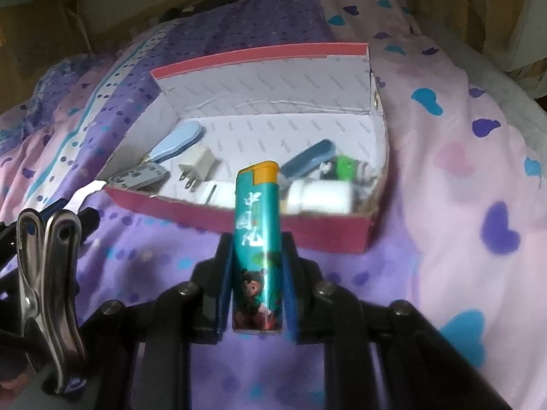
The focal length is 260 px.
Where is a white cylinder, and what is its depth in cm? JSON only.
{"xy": [307, 196], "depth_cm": 17.1}
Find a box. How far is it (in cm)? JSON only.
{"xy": [263, 103], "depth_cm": 30.4}
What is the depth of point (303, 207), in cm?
16.7
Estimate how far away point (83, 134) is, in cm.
40.9
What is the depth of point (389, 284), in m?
0.139
